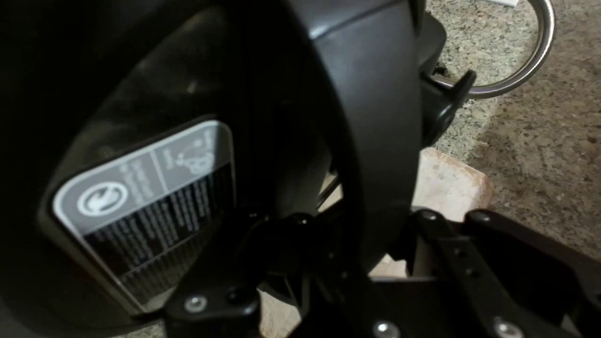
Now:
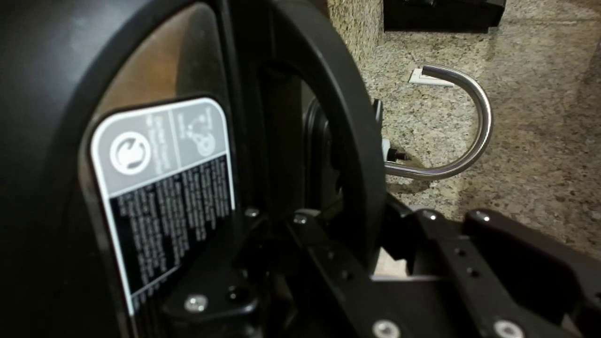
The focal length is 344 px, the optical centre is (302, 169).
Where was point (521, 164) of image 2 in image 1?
[563, 100]
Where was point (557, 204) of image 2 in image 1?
[587, 144]
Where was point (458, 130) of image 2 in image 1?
[507, 55]
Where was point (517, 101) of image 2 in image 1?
[579, 34]
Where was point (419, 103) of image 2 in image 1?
[473, 20]
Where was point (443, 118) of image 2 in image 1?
[494, 40]
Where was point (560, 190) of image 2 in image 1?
[594, 131]
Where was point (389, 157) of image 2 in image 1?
[429, 70]
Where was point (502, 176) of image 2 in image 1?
[540, 109]
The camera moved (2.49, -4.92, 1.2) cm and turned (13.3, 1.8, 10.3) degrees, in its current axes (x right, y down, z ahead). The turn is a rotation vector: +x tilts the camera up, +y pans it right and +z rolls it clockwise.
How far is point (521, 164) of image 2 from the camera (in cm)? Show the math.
In image 1: (563, 100)
Lens distortion: small
Without the rotation = (563, 100) rotated by (-13.3, -1.8, -10.3) degrees = (530, 139)
Parallax in y = 139 - 164 = -25 px
Pixels from centre = 139 - 169 = -30 px
Depth = (focal length * move down - pixels from centre * move ahead) / parallax = (344 * (-4.92) - (-30) * 1.2) / (-25) = (-1692.48 - (-36)) / (-25) = -1656.48 / (-25) = 66.3 cm
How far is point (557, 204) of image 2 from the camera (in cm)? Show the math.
In image 1: (587, 144)
Lens distortion: small
Without the rotation = (587, 144) rotated by (-13.3, -1.8, -10.3) degrees = (566, 175)
Parallax in y = 175 - 204 = -29 px
Pixels from centre = 175 - 169 = 6 px
Depth = (focal length * move down - pixels from centre * move ahead) / parallax = (344 * (-4.92) - 6 * 1.2) / (-29) = (-1692.48 - 7.2) / (-29) = -1699.68 / (-29) = 58.6 cm
